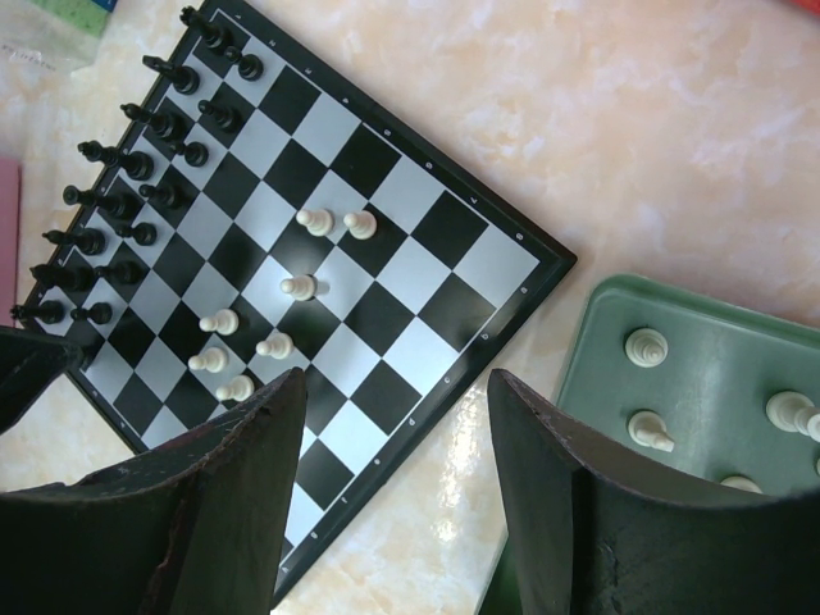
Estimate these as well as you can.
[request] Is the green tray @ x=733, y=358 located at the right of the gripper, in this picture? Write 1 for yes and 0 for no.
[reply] 1
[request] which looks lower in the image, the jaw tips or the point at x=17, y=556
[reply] the point at x=17, y=556
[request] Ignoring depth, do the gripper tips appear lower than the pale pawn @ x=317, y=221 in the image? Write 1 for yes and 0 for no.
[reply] 1
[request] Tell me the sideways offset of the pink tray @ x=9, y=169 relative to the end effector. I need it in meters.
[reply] left: 0.301 m
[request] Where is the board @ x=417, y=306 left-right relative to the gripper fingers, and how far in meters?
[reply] right: 0.008 m
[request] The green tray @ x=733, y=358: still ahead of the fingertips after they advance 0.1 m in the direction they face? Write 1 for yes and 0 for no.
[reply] 0
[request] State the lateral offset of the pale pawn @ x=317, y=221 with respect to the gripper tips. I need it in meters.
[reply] left: 0.048 m
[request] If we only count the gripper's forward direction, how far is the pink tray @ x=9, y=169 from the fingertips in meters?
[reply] 0.247 m
